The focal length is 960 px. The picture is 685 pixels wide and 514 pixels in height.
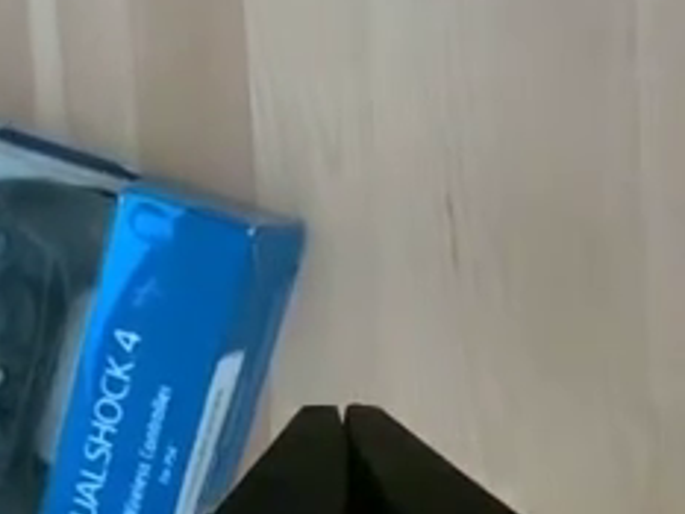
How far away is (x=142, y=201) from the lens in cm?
31.9

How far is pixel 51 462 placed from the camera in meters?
0.344

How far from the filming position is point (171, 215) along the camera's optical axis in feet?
1.037

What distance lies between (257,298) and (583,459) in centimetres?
13.3

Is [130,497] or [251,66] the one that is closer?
[130,497]

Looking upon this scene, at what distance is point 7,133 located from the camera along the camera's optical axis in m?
0.384

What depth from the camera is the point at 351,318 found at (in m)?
0.371

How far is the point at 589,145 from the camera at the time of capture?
13.78 inches

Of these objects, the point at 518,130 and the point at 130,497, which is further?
the point at 518,130

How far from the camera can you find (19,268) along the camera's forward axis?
0.354 metres

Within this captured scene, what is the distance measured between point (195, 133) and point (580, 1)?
15.3 centimetres

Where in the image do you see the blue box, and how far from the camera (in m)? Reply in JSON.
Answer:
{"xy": [24, 377], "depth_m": 0.349}

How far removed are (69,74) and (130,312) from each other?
12.8 centimetres

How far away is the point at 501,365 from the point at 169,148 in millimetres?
157

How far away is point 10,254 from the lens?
1.165 ft

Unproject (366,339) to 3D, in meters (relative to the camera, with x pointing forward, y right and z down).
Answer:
(0.371, 0.008, 0.032)

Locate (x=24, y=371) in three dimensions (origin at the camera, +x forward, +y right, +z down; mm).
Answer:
(350, -121, 43)
